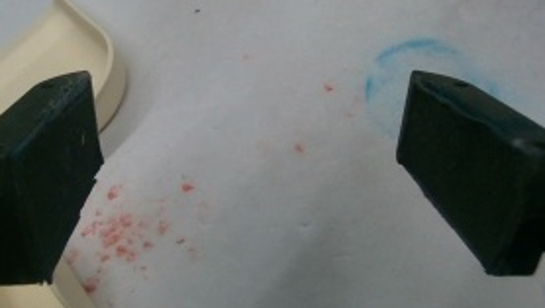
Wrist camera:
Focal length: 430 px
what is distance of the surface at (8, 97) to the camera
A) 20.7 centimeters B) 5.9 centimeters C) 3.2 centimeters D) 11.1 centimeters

A)

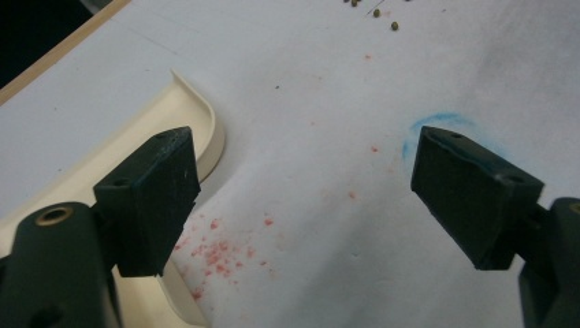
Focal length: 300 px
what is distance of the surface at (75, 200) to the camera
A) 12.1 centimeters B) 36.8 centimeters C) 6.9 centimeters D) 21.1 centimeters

D)

